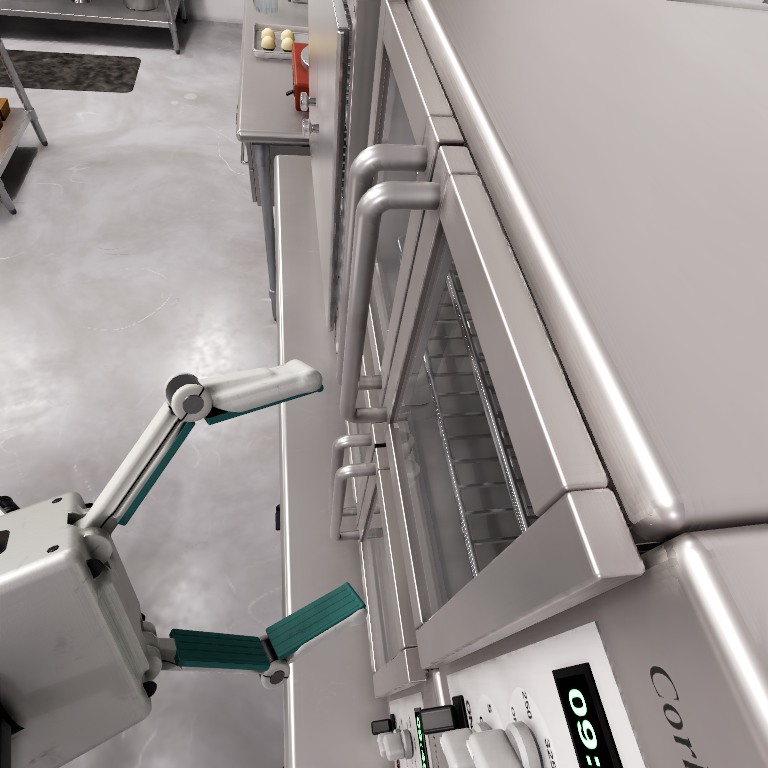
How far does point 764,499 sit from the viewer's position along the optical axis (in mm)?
136

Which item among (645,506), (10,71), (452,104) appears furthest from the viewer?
(10,71)

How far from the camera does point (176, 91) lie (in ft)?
10.688

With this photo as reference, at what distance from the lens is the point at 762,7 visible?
0.422 meters

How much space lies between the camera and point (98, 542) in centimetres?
20.7

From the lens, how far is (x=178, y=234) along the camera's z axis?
2.458 meters

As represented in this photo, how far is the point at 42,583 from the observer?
184mm

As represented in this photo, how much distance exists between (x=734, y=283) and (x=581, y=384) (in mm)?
83

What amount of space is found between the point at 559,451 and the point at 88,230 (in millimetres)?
2821

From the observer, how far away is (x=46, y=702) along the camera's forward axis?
196mm

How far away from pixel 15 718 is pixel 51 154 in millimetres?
3360

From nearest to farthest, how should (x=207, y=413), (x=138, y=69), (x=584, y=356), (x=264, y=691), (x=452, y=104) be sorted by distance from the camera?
(x=584, y=356)
(x=207, y=413)
(x=452, y=104)
(x=264, y=691)
(x=138, y=69)

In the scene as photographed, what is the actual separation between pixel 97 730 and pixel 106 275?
2430mm

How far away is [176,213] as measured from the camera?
254.9cm

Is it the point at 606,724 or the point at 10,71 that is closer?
the point at 606,724

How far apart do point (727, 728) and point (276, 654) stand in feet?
0.758

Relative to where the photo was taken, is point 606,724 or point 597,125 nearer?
point 606,724

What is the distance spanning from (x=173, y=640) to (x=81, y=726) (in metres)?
0.053

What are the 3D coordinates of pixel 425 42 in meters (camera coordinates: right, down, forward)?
(0.028, -0.233, 0.330)

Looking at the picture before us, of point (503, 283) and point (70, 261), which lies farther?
point (70, 261)

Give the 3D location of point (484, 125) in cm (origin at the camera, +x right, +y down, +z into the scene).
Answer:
(5.1, -13.0, 24.4)

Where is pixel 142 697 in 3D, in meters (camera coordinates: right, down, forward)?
(-0.109, 0.142, 0.219)

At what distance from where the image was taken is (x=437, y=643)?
30.1cm
